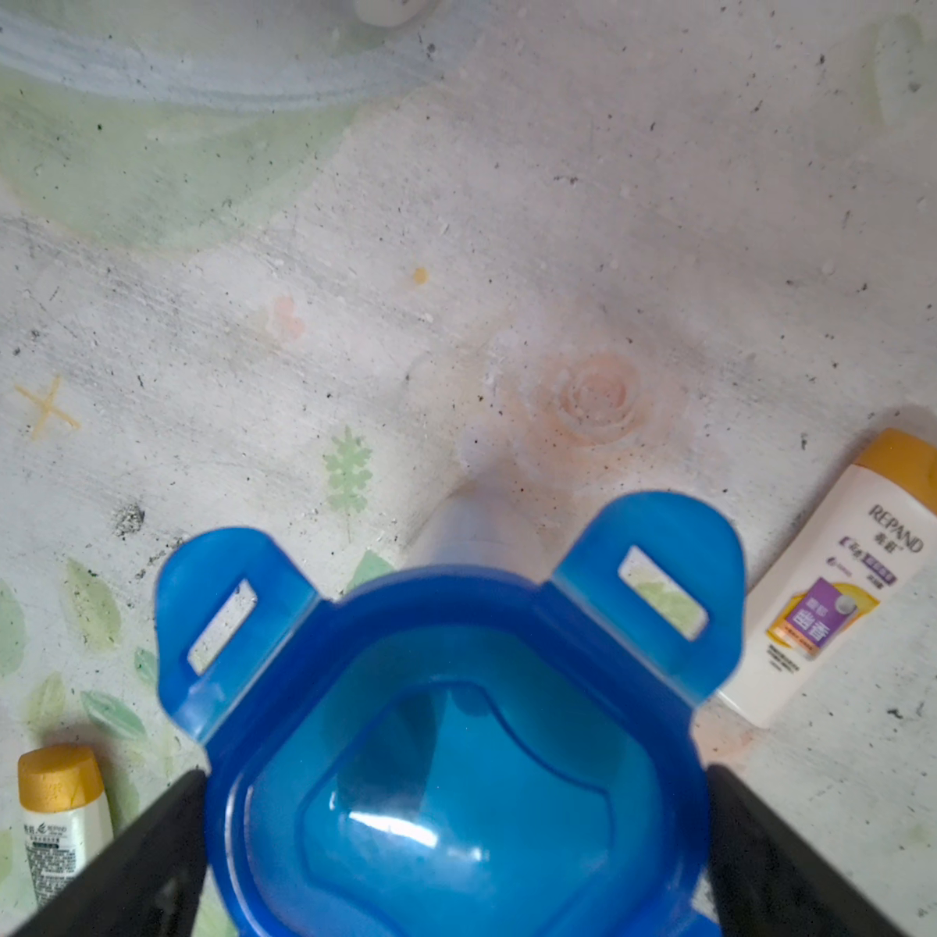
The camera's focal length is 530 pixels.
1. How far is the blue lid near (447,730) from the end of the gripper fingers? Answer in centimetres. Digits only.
1.8
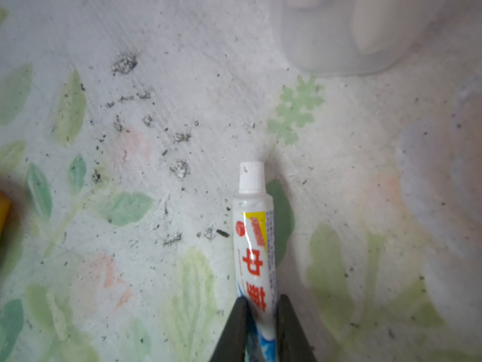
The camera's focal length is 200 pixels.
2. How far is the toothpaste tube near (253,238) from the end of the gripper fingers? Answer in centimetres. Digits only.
3.3
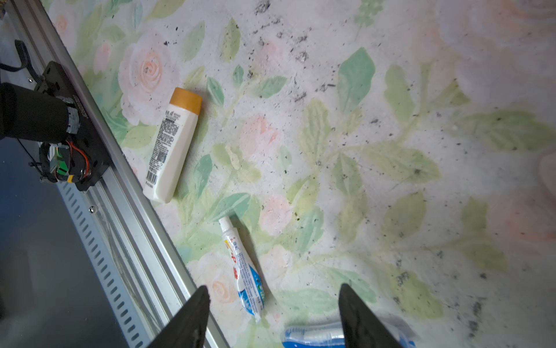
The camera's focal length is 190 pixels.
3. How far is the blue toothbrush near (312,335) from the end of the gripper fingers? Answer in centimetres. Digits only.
12.0
